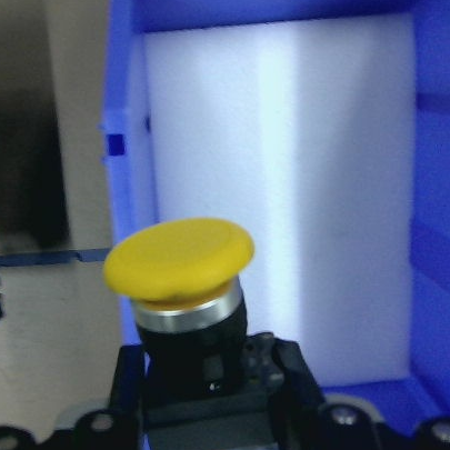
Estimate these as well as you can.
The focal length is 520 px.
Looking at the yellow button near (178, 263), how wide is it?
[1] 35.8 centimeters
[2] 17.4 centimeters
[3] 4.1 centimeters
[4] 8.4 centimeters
[3] 4.1 centimeters
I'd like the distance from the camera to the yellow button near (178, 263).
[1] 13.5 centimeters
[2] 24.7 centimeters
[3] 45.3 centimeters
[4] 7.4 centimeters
[1] 13.5 centimeters
